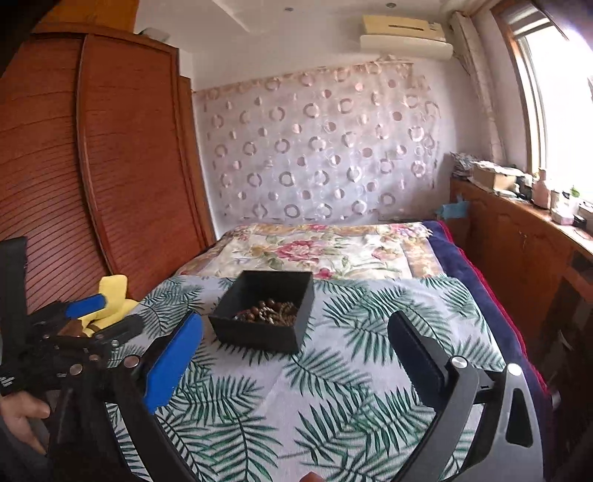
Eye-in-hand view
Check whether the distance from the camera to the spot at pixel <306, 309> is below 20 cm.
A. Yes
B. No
B. No

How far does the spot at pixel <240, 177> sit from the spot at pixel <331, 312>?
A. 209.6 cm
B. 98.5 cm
A. 209.6 cm

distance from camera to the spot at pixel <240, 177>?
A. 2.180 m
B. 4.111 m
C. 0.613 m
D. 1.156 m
A. 2.180 m

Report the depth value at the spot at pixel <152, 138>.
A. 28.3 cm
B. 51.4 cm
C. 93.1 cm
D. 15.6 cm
C. 93.1 cm

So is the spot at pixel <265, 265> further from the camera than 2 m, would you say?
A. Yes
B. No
B. No

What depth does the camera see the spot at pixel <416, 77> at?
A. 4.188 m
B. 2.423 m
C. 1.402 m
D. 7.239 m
C. 1.402 m

